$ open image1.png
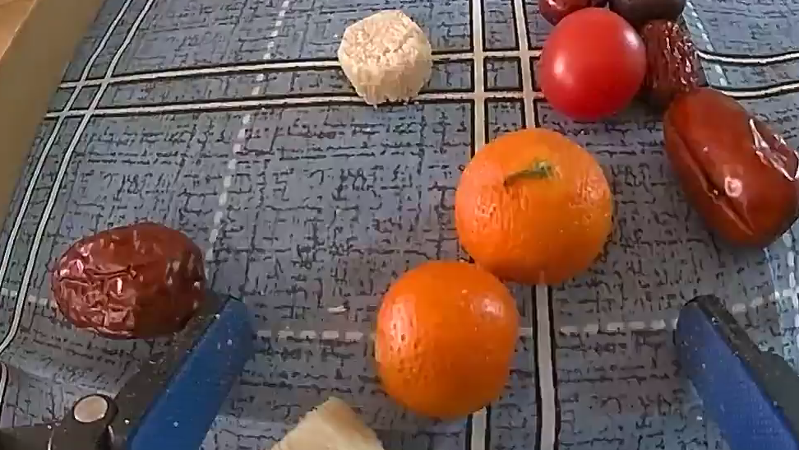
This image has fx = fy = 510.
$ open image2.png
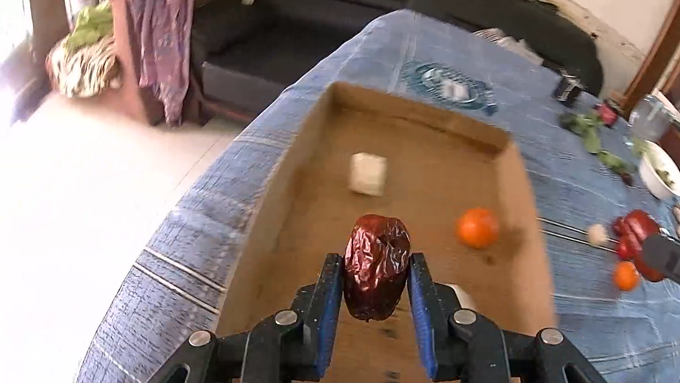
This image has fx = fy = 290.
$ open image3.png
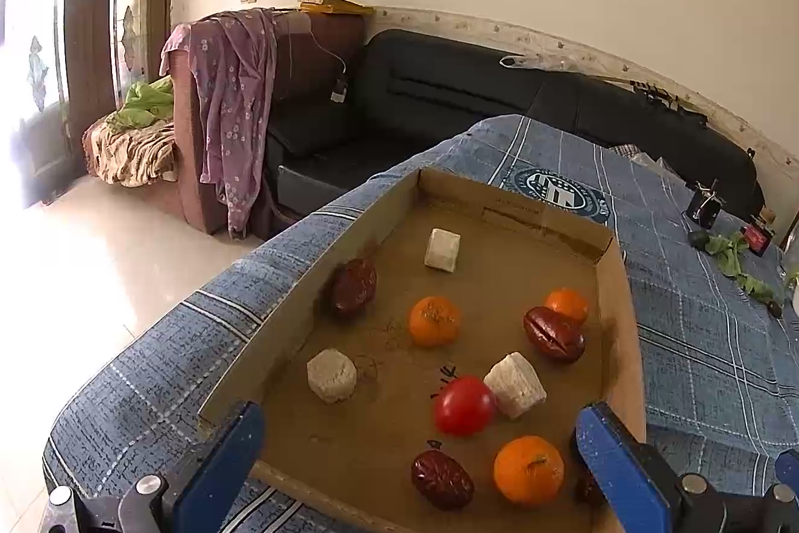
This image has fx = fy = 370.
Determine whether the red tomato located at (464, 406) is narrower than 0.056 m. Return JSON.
{"value": true}

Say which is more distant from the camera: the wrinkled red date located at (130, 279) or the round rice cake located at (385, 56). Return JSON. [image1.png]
{"value": "round rice cake"}

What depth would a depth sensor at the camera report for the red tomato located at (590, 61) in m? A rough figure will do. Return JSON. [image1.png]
{"value_m": 0.13}

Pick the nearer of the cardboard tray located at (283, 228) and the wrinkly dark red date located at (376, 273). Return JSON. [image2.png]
{"value": "wrinkly dark red date"}

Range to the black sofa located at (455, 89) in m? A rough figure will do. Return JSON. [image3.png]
{"value_m": 1.33}

